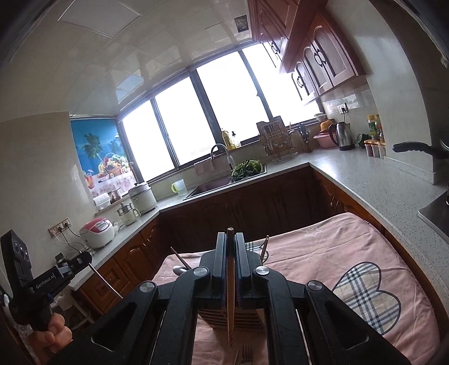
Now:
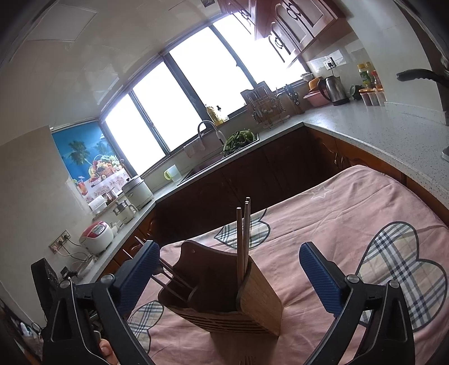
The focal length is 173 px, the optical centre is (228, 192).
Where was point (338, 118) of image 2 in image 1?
[340, 165]
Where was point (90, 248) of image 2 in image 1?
[90, 241]
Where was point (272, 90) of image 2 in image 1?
[286, 125]
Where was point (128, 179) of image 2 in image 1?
[136, 183]
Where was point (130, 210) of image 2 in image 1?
[133, 214]
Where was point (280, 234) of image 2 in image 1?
[276, 260]
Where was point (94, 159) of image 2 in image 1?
[106, 156]
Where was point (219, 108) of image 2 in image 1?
[233, 134]
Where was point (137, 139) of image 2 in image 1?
[150, 147]
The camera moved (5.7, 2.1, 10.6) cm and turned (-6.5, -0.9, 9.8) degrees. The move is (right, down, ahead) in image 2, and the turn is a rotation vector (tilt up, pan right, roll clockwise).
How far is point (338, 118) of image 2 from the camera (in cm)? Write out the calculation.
In image 1: (340, 165)
Lens distortion: too large to triangulate
Depth ≈ 71.1 cm
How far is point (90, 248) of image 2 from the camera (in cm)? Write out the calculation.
In image 1: (90, 241)
Lens distortion: too large to triangulate
Depth ≈ 98.0 cm
